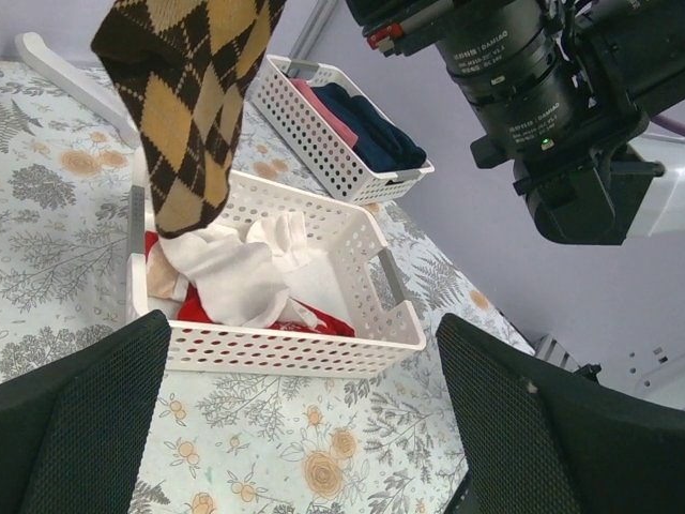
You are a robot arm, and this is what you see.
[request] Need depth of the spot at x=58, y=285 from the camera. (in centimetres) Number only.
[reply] 38.4
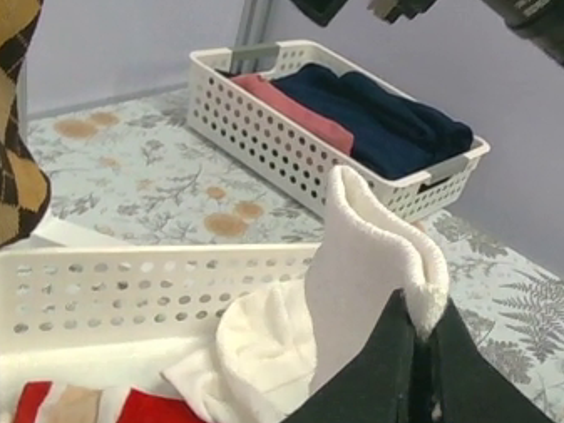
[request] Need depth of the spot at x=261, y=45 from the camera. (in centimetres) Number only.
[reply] 89.3
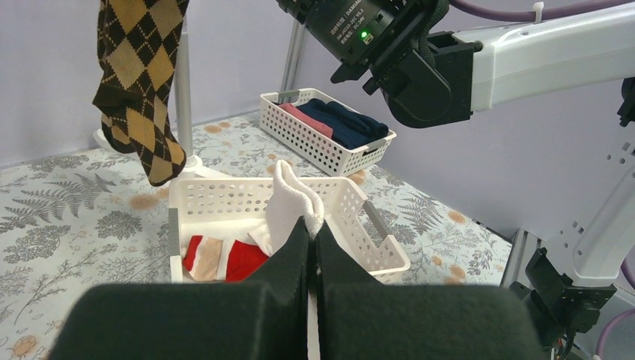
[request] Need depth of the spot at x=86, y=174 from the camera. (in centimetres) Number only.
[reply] 53.6
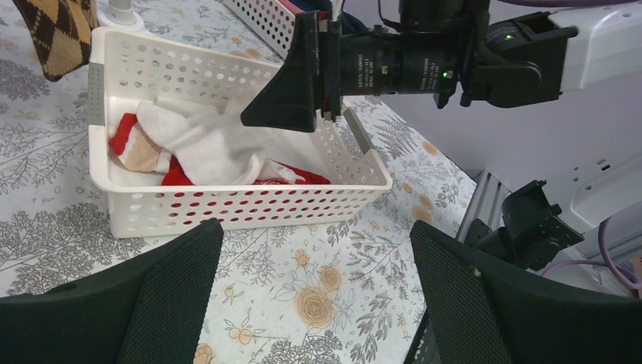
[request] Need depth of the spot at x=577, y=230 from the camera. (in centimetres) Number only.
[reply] 38.4
